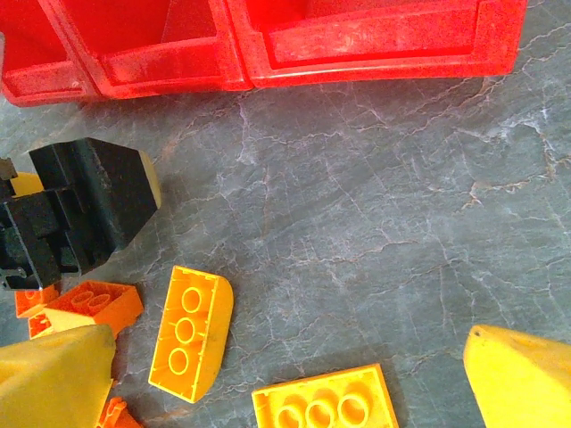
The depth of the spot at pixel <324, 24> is 15.3 centimetres.
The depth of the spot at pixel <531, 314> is 14.0 centimetres.
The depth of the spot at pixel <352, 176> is 18.3 centimetres.
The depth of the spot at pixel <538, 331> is 13.8 centimetres.
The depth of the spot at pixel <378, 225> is 17.3 centimetres.
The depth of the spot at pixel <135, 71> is 21.6 centimetres.
